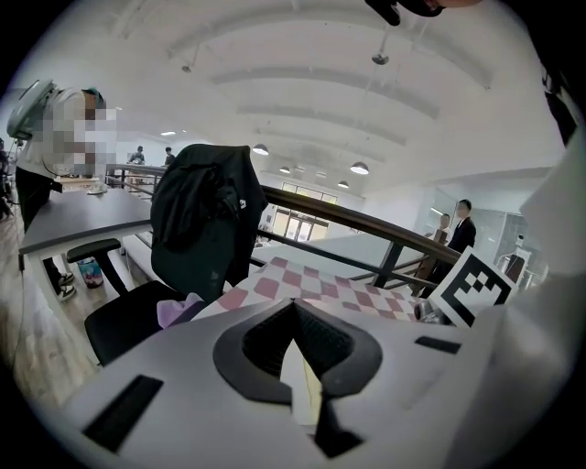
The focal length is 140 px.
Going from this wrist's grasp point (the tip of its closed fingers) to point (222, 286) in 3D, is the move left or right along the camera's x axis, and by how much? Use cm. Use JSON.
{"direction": "left", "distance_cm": 24.5}

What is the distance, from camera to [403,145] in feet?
7.06

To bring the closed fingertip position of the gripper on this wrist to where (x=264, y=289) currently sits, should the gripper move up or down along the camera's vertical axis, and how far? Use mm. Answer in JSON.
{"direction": "down", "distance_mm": 98}

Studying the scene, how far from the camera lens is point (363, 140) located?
2.60 meters

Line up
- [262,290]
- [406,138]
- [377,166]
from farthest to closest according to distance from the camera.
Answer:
1. [377,166]
2. [406,138]
3. [262,290]

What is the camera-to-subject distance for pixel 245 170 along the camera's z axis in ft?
1.26

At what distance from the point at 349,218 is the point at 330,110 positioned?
2.96 metres

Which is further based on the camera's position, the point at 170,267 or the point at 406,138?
the point at 406,138

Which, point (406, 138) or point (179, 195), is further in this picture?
point (406, 138)

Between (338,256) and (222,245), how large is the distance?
460 mm

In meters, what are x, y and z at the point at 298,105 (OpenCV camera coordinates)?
(0.123, -2.665, 2.258)

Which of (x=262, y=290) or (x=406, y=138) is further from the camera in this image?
(x=406, y=138)

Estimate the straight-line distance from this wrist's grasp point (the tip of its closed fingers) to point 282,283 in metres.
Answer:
0.32

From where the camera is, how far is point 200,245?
0.42 m

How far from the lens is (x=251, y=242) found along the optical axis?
43.6 cm

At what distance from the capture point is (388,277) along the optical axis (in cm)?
52.8

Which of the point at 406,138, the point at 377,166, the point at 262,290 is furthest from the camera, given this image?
the point at 377,166

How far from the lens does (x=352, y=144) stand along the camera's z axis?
2.88m

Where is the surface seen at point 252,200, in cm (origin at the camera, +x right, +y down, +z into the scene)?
(-12.2, -10.1, 39.8)

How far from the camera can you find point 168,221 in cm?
37.9

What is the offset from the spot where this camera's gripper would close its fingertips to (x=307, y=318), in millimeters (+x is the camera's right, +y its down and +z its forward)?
(2, 3, -26)

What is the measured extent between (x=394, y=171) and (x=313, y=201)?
3979 millimetres

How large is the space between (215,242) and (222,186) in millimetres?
180

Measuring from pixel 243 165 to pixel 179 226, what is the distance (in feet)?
0.98

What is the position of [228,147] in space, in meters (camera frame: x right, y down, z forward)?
(-0.216, -0.289, 0.395)

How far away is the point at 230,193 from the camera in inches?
14.67

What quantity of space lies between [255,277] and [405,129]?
10.942 ft
